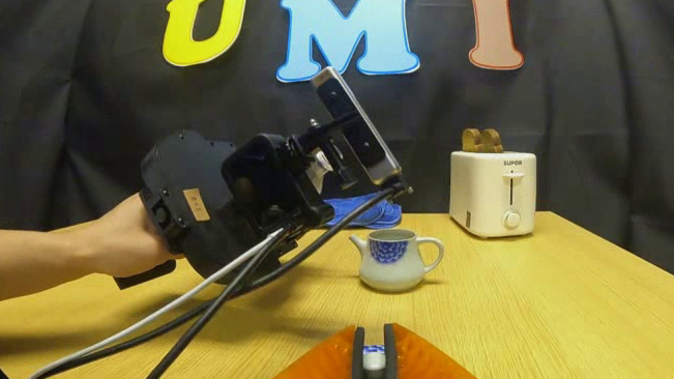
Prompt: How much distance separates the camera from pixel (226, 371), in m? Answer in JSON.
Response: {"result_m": 0.207}

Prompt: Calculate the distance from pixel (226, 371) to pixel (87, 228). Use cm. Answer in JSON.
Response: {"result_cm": 16.0}

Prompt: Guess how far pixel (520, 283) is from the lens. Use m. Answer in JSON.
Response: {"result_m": 0.336}

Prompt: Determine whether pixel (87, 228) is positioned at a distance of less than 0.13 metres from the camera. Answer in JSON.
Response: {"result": false}

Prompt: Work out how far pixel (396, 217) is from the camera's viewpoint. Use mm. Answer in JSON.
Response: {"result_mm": 664}

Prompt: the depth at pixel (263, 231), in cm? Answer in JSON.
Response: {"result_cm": 20.3}

